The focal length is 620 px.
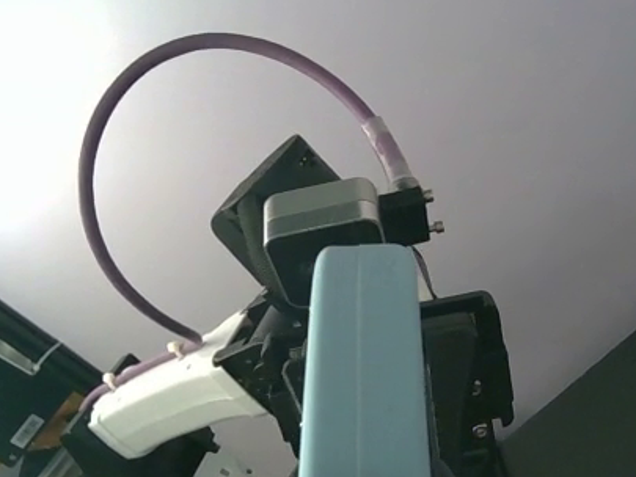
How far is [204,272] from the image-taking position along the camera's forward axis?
2.627ft

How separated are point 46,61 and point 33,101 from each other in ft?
0.160

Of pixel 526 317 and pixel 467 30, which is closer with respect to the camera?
pixel 467 30

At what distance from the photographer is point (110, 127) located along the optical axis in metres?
0.747

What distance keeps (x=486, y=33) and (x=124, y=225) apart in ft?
1.605

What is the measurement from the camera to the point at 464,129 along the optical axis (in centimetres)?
72.9

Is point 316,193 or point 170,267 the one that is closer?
point 316,193

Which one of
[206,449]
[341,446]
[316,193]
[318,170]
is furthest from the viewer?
[206,449]

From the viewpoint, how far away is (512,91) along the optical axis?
0.712m

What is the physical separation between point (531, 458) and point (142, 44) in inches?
26.17

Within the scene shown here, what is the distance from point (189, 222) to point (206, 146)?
9.8cm

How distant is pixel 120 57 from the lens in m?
0.721

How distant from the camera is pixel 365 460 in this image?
7.1 centimetres

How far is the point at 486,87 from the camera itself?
2.335 feet

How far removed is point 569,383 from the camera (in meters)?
0.822

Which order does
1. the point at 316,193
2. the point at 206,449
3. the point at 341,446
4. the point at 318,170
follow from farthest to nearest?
the point at 206,449
the point at 318,170
the point at 316,193
the point at 341,446

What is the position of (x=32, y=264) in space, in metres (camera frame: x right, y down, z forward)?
(-0.369, 0.034, 0.813)

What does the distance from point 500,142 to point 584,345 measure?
0.306m

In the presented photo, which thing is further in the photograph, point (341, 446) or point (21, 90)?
point (21, 90)

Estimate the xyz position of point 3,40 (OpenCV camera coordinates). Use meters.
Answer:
(-0.354, -0.224, 0.724)

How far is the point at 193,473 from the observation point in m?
0.529

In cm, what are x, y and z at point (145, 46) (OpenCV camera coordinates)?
(-19.3, -21.6, 71.6)

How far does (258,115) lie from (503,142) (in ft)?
0.956
